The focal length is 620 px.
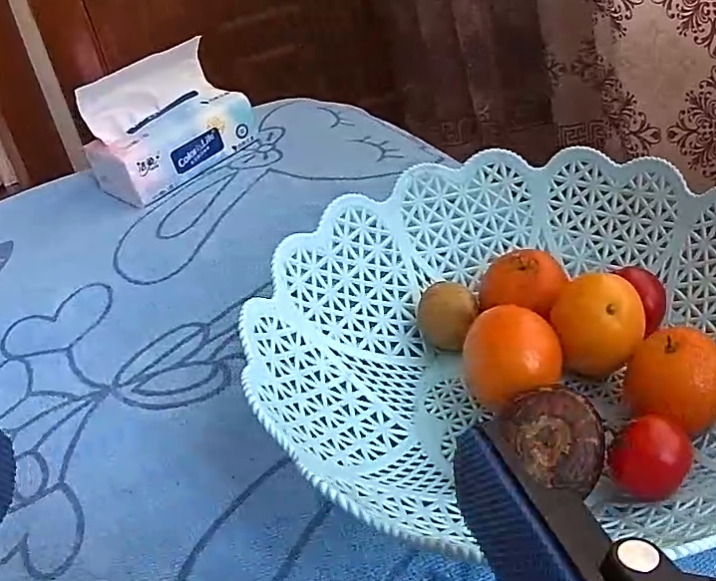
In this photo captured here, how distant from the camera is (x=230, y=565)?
0.19 m

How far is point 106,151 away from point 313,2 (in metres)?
0.99

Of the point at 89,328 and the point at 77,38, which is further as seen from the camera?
the point at 77,38

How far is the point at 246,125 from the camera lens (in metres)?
0.51

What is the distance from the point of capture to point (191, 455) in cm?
23.8

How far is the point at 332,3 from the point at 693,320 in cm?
126.3

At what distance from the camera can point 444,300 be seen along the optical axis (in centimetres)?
25.1

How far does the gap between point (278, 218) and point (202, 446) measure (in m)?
0.19

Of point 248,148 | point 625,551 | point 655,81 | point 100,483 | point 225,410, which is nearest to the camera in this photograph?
point 625,551

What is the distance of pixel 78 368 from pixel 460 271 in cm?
20.1

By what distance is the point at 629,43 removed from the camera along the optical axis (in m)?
0.60

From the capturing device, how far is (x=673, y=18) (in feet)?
1.84

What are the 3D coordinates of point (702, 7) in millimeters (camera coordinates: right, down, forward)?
(398, -296, 548)

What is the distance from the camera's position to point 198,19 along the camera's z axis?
1.27 m

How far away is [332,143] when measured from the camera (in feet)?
1.57

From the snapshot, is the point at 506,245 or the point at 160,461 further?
the point at 506,245

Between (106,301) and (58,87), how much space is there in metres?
1.20

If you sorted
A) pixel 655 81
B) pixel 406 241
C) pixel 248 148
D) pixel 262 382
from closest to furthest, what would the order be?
pixel 262 382 → pixel 406 241 → pixel 248 148 → pixel 655 81

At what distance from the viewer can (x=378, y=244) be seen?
10.85 inches

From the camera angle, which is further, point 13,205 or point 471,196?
point 13,205

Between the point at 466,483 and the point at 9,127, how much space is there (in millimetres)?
1286

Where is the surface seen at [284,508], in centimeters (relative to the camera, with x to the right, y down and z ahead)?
(-2.4, 7.8, 20.9)

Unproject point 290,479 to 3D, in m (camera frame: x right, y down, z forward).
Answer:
(-0.023, 0.071, 0.221)
